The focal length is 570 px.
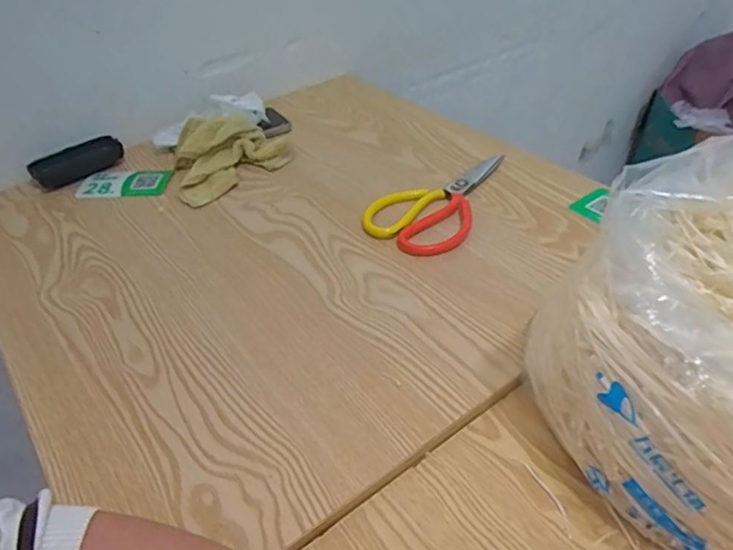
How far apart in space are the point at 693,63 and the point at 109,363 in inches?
66.72

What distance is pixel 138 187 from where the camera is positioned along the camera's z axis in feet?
2.271

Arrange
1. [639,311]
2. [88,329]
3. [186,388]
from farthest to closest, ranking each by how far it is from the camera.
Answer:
1. [88,329]
2. [186,388]
3. [639,311]

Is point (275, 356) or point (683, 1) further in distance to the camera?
point (683, 1)

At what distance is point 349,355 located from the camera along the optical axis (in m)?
0.466

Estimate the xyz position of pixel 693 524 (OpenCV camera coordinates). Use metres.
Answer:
(0.176, 0.134, 0.315)

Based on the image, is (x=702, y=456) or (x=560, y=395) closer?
(x=702, y=456)

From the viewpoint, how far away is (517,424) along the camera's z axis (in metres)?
0.425

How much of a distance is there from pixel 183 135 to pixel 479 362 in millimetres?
488

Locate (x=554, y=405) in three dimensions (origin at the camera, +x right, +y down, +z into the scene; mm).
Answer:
(124, 86, 383)

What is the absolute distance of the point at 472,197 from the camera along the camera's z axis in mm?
634

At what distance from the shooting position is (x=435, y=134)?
0.777 meters

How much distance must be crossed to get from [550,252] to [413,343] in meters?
0.180

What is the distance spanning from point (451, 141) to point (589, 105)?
36.17 inches

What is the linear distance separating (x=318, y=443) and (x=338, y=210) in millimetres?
304

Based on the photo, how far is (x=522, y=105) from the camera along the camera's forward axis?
4.424 feet

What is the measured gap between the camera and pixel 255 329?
1.597ft

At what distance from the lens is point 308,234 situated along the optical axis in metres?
0.601

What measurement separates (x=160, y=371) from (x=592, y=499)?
0.333 meters

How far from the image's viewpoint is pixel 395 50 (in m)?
1.016

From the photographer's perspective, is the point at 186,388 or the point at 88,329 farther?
the point at 88,329

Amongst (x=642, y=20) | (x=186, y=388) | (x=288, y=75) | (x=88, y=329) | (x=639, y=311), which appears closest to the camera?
(x=639, y=311)

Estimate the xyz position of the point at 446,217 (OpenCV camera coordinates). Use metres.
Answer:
(0.084, -0.060, 0.605)
